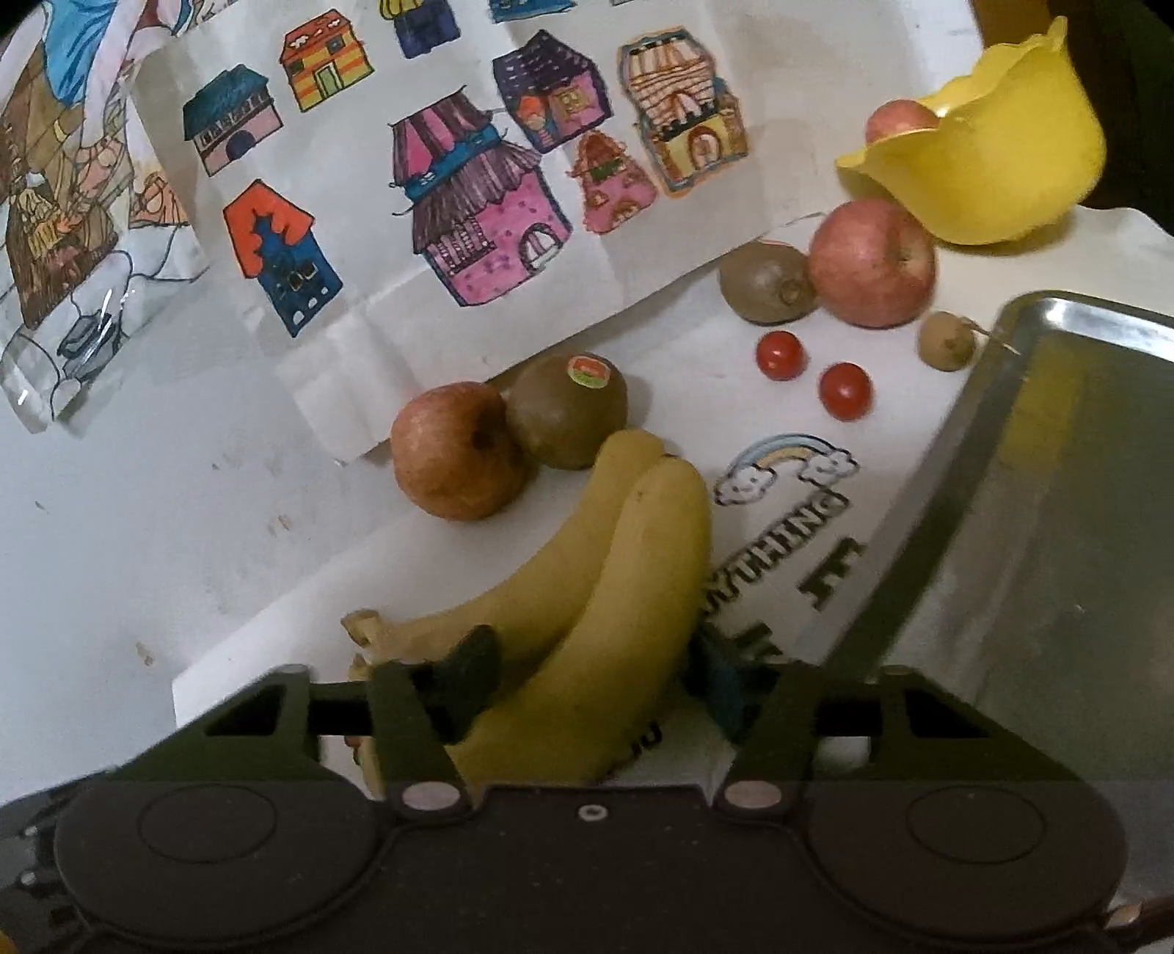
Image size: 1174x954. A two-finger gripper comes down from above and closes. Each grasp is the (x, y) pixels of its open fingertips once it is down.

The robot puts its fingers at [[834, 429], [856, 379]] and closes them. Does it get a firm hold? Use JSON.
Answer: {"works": true}

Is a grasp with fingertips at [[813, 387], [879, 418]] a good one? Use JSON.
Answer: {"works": true}

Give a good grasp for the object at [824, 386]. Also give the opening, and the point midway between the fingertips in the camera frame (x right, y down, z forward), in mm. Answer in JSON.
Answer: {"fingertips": [[794, 390], [902, 417]], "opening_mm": 55, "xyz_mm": [110, -45, 218]}

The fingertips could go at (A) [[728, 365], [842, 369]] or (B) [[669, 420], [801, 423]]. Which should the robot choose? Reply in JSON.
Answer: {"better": "A", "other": "misses"}

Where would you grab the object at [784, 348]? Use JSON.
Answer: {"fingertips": [[727, 362], [846, 366]]}

